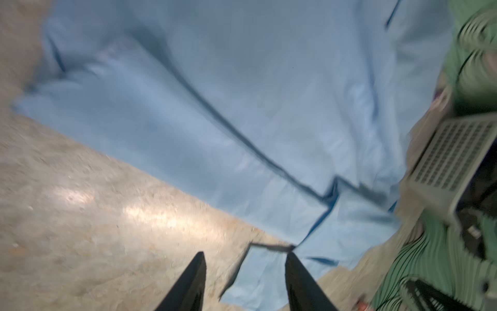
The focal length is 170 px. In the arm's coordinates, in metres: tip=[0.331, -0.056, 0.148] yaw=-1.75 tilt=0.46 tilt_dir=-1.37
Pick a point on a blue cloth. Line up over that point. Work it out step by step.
Blue cloth: pixel (264, 103)
Going straight down, the gripper lands at: (195, 170)
Gap right in the picture ~ 0.097 m
Gap up in the picture ~ 0.075 m
Picture right, in the arm's axes = (cos(yaw), sin(yaw)) = (cos(-1.75), sin(-1.75)) = (-0.178, -0.984)
Picture up, in the arm's axes = (-sin(yaw), cos(yaw)) = (0.984, -0.178)
Move = gap right * picture right + gap up * picture up = 0.097 * (-0.178, -0.984) + 0.075 * (0.984, -0.178) = (0.057, -0.109) m
Goal = tip + move = (0.331, -0.056) + (0.057, -0.109) = (0.388, -0.165) m
Distance to move = sqrt(0.057**2 + (-0.109)**2) = 0.123 m
Lined up already (within 0.02 m)? 0.123 >= 0.02, so no
